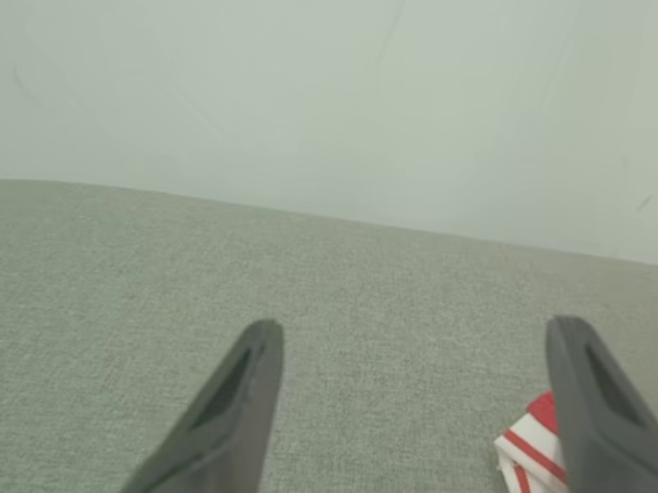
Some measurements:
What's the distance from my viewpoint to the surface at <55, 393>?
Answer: Somewhere near 27.4cm.
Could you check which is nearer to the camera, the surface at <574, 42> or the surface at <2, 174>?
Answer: The closer one is the surface at <574, 42>.
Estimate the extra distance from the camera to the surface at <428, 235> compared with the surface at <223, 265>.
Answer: The surface at <428, 235> sits 6.9cm further back.
